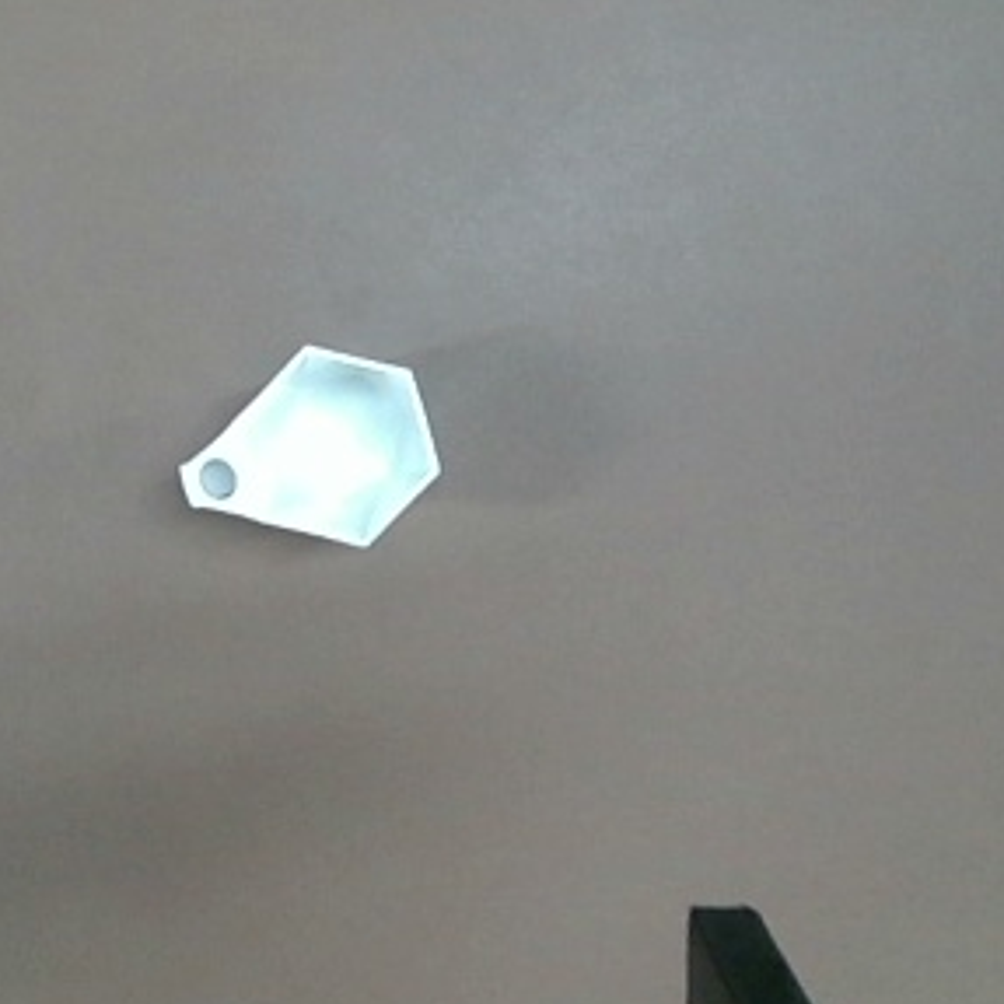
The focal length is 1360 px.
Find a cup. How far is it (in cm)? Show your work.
Position in the image: (320, 449)
Endpoints: (231, 420), (438, 472)
Apparent span = sqrt((438 - 231)**2 + (472 - 420)**2) = 213 px
Physical span ~ 9.9 cm
Depth = focal length * physical span / apparent span = 1360 * 9.9 / 213 = 63.2 cm
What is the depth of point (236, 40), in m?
0.645
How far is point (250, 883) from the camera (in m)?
0.676
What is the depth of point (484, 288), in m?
0.652
